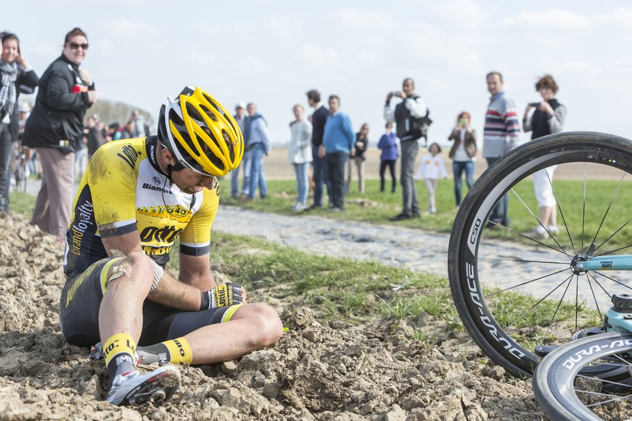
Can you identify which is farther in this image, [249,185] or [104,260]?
[249,185]

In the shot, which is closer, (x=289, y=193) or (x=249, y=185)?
(x=249, y=185)

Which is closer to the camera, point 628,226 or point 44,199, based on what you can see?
point 44,199

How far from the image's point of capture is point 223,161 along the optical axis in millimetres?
3513

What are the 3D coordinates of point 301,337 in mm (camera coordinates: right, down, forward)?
(-88, 779, 3945)

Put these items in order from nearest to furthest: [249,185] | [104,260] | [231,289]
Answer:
[104,260]
[231,289]
[249,185]

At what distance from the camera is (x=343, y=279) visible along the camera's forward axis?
5928mm

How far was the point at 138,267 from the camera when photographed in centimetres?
322

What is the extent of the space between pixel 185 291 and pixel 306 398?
1.04 meters

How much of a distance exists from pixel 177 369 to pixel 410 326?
1.97 meters

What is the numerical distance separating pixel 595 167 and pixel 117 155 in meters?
45.4

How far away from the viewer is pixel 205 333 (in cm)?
354

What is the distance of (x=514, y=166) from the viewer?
331 centimetres

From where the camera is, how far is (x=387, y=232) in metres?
10.3

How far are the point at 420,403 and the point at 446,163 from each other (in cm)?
5246

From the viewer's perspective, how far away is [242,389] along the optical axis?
121 inches

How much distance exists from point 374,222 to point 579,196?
10620 mm

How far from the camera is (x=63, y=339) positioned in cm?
377

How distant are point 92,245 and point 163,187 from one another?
539 millimetres

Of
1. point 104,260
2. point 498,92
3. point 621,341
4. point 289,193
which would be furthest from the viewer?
point 289,193

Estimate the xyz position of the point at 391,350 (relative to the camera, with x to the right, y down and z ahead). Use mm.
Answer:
(463, 861, 3972)

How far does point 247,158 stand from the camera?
15615 millimetres

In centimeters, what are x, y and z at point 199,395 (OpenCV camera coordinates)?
(-54, 87, 302)
